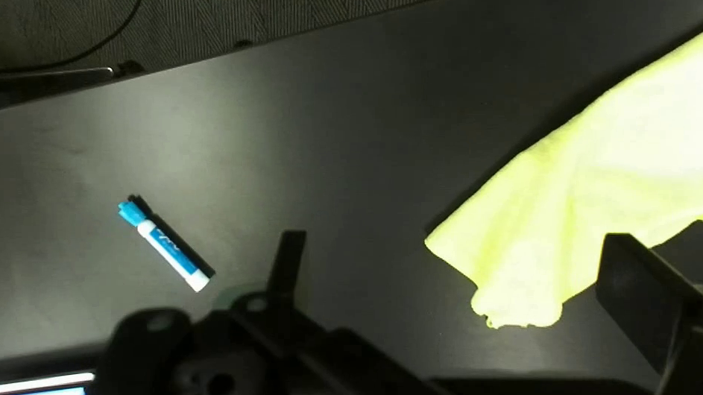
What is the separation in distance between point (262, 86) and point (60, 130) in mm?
230

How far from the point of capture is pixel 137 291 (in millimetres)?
651

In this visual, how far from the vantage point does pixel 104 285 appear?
65.5 cm

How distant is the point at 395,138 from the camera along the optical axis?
0.507 m

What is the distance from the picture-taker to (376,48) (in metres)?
0.471

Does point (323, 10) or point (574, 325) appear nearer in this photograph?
point (574, 325)

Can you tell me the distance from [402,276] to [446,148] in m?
0.148

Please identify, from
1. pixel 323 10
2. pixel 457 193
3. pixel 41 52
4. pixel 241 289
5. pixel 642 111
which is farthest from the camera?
pixel 41 52

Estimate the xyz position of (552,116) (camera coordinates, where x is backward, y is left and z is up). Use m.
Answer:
(-0.472, -0.174, 0.070)

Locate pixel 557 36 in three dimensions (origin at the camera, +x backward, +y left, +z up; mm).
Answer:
(-441, -168, 131)

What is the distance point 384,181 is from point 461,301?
152 millimetres

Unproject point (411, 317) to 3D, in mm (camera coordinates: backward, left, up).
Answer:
(-588, -63, -128)

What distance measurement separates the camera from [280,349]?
9.7cm

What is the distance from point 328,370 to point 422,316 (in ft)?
1.675

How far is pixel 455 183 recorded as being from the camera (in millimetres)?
517

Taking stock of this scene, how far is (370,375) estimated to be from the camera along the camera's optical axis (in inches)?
3.47

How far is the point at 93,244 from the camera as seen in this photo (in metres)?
0.629

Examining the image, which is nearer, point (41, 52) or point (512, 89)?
point (512, 89)

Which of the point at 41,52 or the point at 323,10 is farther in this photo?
the point at 41,52

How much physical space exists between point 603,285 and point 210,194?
1.535 ft

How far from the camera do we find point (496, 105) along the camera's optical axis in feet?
1.564

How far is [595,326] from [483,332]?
0.110 metres

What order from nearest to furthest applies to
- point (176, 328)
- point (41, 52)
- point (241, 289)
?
point (176, 328)
point (241, 289)
point (41, 52)
